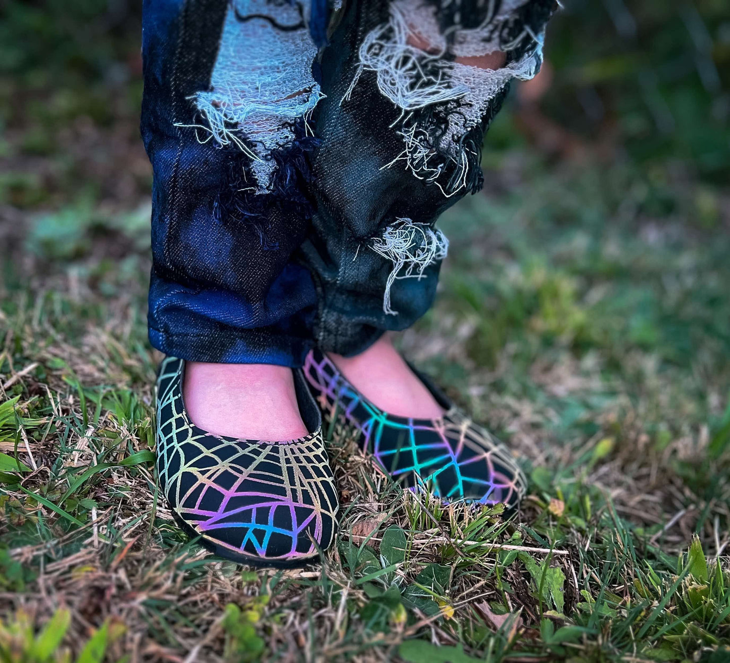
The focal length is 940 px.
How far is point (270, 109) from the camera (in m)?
0.396
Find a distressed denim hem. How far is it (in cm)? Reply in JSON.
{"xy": [234, 347], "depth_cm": 44.1}
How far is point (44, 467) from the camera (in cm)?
42.4
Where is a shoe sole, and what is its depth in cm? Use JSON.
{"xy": [242, 556], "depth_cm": 39.8}
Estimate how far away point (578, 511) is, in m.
0.482
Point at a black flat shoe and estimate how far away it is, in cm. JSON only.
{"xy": [422, 442], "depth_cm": 46.6}
